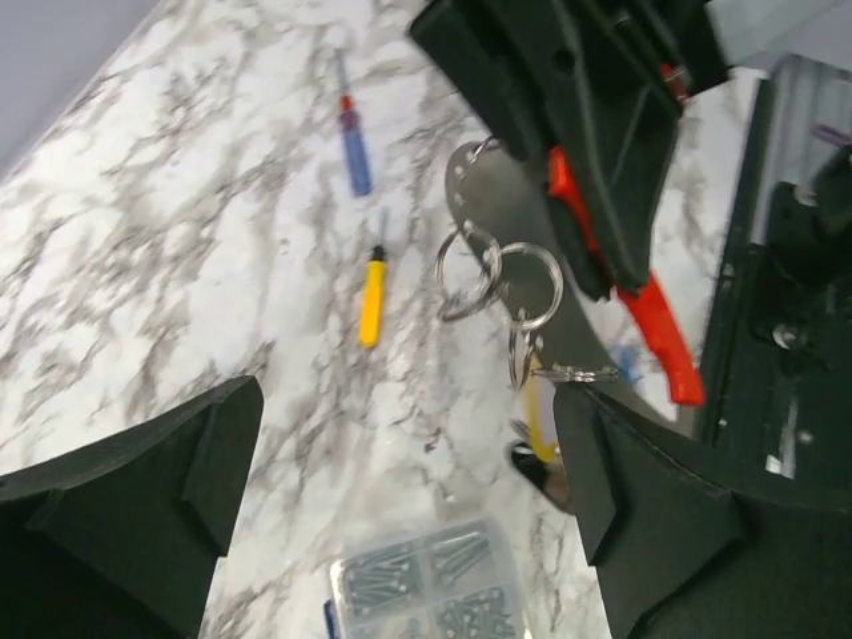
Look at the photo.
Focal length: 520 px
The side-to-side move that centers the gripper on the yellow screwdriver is 0.044 metres left.
